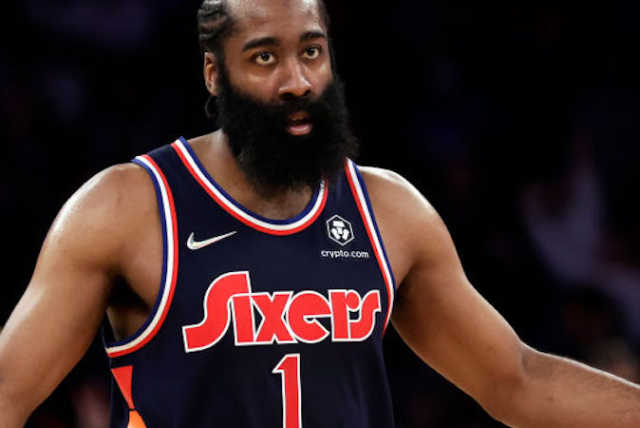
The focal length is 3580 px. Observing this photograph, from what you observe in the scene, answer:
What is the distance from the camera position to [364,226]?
7.48 m

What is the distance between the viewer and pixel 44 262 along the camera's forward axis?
23.5 ft

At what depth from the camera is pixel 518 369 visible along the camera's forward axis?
25.7 feet

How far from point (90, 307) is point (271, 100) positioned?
1.90 ft

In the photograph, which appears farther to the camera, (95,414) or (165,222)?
(95,414)

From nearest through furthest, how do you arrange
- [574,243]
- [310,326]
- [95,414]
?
[310,326], [95,414], [574,243]

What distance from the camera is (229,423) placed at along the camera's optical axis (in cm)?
701

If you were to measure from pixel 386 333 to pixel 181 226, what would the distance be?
14.8m

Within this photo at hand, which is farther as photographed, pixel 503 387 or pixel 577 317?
pixel 577 317

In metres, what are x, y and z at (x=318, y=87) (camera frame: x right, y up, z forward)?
(0.00, 0.26, 7.35)

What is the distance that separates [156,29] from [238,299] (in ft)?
52.3

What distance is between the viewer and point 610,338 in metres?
18.3

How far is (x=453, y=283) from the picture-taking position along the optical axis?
7.76 meters

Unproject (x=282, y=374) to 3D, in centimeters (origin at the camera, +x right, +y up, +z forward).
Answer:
(-7, -32, 705)

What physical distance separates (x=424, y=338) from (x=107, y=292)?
98 cm

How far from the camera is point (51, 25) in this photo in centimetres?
2317

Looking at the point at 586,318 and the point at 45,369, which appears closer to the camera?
the point at 45,369

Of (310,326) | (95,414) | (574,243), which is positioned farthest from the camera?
(574,243)

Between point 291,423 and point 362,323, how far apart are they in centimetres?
29

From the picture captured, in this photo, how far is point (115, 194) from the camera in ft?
23.5

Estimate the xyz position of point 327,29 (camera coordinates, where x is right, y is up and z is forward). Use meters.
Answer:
(0.01, 0.39, 7.54)

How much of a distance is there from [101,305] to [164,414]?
0.90 ft

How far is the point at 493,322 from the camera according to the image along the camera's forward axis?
7.87 metres
